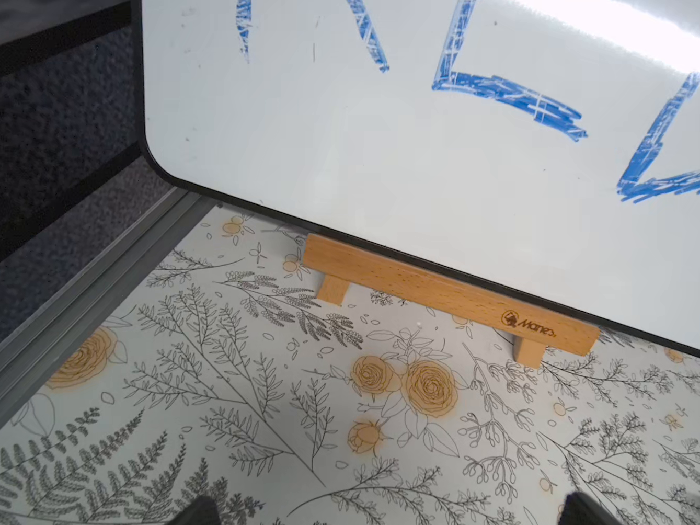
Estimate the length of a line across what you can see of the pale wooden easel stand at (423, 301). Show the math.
Actual size ~ 19.1 cm
Edges: (301, 262), (587, 354)
Size in pixels = sqrt((587 - 301)**2 + (354 - 262)**2) = 300 px
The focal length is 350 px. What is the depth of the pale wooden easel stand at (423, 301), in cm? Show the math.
Depth = focal length * actual size / size in pixels = 350 * 19.1 / 300 = 22.3 cm
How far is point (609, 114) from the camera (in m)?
0.189
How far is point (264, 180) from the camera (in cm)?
22.1
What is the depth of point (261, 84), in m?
0.198
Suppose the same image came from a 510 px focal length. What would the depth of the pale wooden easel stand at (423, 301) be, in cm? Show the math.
Depth = focal length * actual size / size in pixels = 510 * 19.1 / 300 = 32.5 cm
